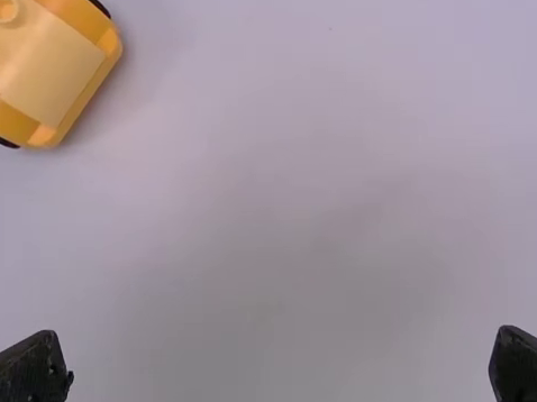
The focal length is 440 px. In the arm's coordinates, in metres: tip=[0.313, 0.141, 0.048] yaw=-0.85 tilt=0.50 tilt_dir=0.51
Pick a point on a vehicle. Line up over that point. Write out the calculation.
Vehicle: at (21, 42)
Spot straight below the gripper: (256, 286)
Gap right in the image ≈ -0.075 m
Gap up in the image ≈ 0.084 m
Image right, in the arm's axes = (cos(yaw), sin(yaw)) = (cos(-0.85), sin(-0.85)) = (0.660, -0.751)
Image up, in the arm's axes = (-sin(yaw), cos(yaw)) = (0.751, 0.660)
Move = gap right × image right + gap up × image up = -0.075 × (0.660, -0.751) + 0.084 × (0.751, 0.660) = (0.014, 0.112) m
Goal = tip + move = (0.313, 0.141) + (0.014, 0.112) = (0.327, 0.253) m
Length of the move = √(0.014² + 0.112²) = 0.113 m
Lined up already (within 0.02 m)? 0.113 ≥ 0.02, so no
